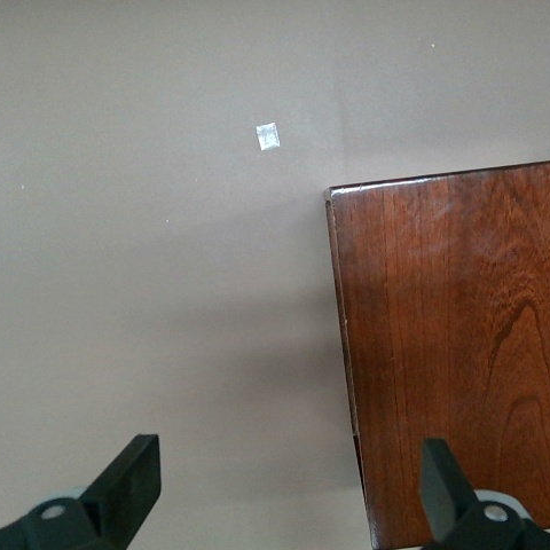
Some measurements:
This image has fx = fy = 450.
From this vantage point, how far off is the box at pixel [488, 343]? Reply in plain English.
Somewhere near 38.4 cm.
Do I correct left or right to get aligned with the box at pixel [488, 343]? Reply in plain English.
Right, judging by the image.
